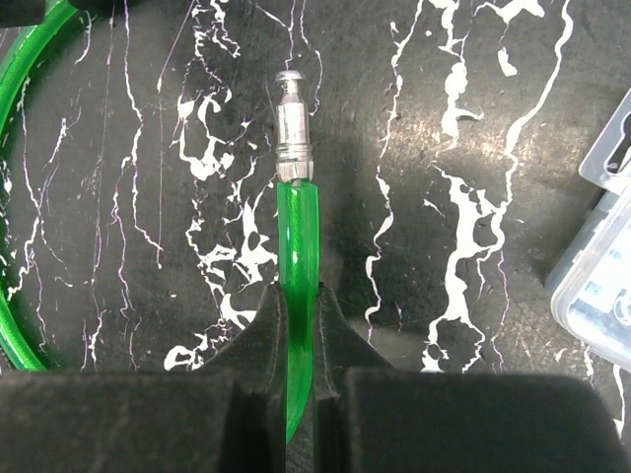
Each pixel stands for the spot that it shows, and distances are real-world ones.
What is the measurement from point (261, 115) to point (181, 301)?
0.348 feet

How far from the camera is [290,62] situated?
19.5cm

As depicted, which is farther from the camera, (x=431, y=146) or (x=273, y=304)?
(x=431, y=146)

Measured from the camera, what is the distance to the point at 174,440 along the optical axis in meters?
0.030

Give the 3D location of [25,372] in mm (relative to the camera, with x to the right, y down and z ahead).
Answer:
(-23, 11, 33)

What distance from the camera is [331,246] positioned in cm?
20.1

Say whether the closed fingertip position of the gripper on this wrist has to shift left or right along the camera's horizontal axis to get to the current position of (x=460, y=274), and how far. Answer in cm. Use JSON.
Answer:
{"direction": "right", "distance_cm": 6.8}

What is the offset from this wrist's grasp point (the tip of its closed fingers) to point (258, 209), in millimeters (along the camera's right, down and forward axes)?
(-23, -34, 60)

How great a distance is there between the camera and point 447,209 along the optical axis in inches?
7.26

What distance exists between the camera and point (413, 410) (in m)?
0.032

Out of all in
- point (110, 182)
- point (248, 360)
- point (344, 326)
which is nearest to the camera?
point (248, 360)

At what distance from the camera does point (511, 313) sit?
183mm

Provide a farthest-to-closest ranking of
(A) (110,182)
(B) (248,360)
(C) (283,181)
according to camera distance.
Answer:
(A) (110,182) > (C) (283,181) > (B) (248,360)

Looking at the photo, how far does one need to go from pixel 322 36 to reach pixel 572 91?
4.09 inches

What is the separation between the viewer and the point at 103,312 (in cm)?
24.5

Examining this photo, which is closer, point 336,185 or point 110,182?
point 336,185

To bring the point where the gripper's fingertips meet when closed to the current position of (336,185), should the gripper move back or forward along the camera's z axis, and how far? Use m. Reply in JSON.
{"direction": "forward", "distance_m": 0.048}

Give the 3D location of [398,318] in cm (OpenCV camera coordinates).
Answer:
(3.8, 3.8, 19.7)

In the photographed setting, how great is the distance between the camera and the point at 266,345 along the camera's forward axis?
9.1 cm

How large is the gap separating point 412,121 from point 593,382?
13.3cm

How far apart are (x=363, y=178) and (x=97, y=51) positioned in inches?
6.19

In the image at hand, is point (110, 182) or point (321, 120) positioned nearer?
point (321, 120)

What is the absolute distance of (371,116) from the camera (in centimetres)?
18.8

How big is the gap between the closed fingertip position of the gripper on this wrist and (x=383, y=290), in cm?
6.0

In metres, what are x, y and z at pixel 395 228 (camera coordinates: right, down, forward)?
(0.036, -0.004, 0.192)

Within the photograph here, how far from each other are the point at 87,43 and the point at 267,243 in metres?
0.145

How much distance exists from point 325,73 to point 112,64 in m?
0.116
